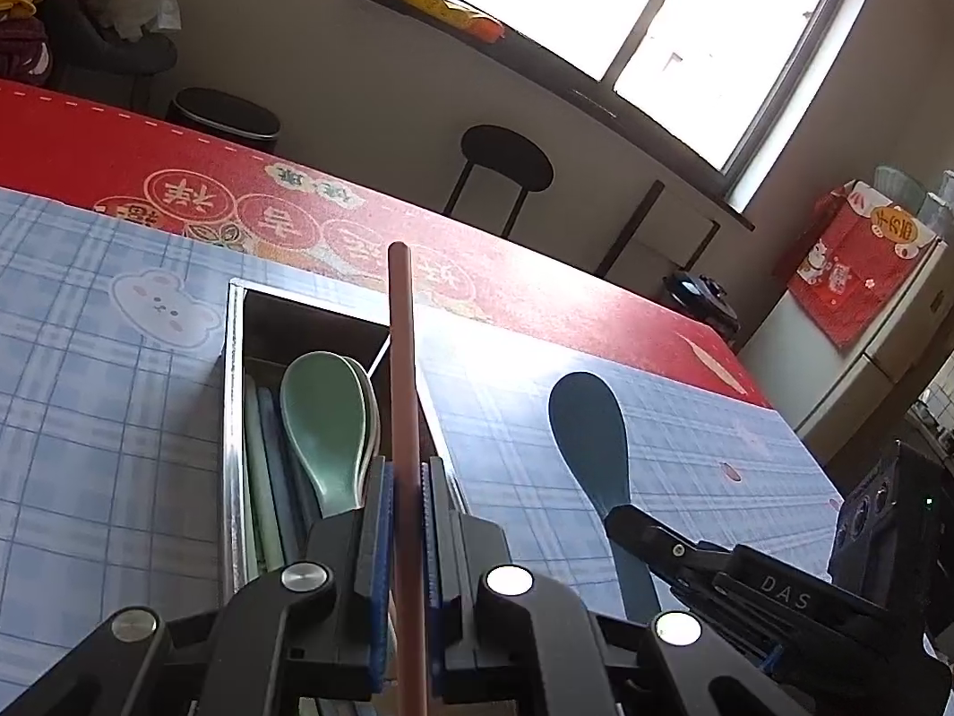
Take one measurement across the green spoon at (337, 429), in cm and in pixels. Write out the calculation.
Actual size ~ 3.4 cm
Opposite edges: (289, 441), (367, 422)
Apparent size = sqrt((367 - 289)**2 + (441 - 422)**2) = 80 px
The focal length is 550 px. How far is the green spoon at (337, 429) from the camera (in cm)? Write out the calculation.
Distance from the camera = focal length * actual size / apparent size = 550 * 3.4 / 80 = 23.4 cm
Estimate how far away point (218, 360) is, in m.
0.266
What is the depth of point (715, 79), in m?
1.482
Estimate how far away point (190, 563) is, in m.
0.175
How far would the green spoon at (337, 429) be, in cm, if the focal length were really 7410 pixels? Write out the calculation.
Distance from the camera = focal length * actual size / apparent size = 7410 * 3.4 / 80 = 314.9 cm
